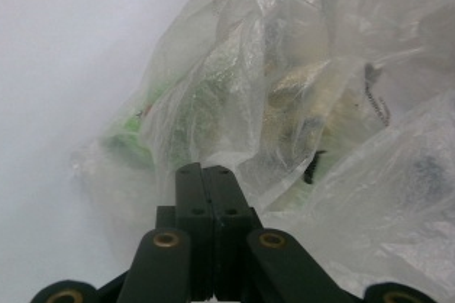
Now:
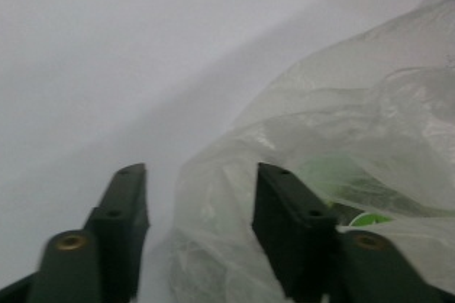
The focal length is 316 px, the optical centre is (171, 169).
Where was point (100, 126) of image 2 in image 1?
[41, 83]
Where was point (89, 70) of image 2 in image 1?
[31, 47]
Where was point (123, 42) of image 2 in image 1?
[54, 25]
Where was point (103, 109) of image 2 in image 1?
[42, 71]
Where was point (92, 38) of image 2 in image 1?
[31, 26]
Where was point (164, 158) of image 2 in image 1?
[86, 97]
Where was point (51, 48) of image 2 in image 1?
[3, 37]
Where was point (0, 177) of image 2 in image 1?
out of view
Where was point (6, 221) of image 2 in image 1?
out of view
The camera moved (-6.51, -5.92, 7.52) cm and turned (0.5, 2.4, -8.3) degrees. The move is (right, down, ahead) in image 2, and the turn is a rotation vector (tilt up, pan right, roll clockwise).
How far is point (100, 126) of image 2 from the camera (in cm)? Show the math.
Same point in image 1: (41, 83)
Lens distortion: small
Corrected for the turn = (41, 83) rotated by (-0.5, -2.4, 8.3) degrees = (40, 65)
Shift in y = 65 - 126 = -61 px
Pixels from centre = 65 - 169 = -104 px
Depth = (focal length * move down - pixels from centre * move ahead) / shift = (316 * (-5.92) - (-104) * 7.52) / (-61) = (-1870.72 - (-782.08)) / (-61) = -1088.64 / (-61) = 17.8 cm
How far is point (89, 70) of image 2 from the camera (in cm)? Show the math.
Same point in image 1: (31, 47)
Lens distortion: small
Corrected for the turn = (31, 47) rotated by (-0.5, -2.4, 8.3) degrees = (35, 28)
Shift in x = 35 - 89 = -54 px
Pixels from centre = 35 - 171 = -136 px
Depth = (focal length * move right - pixels from centre * move ahead) / shift = (316 * (-6.51) - (-136) * 7.52) / (-54) = (-2057.16 - (-1022.72)) / (-54) = -1034.44 / (-54) = 19.2 cm
